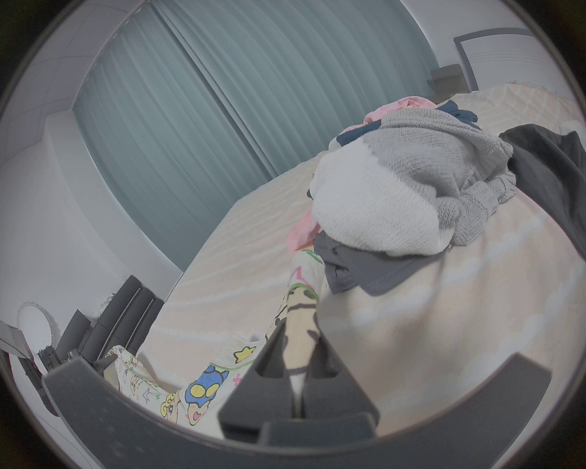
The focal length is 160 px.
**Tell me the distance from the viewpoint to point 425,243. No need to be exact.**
0.1 metres

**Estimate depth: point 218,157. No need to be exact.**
1.1 metres

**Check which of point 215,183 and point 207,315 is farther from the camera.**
point 215,183

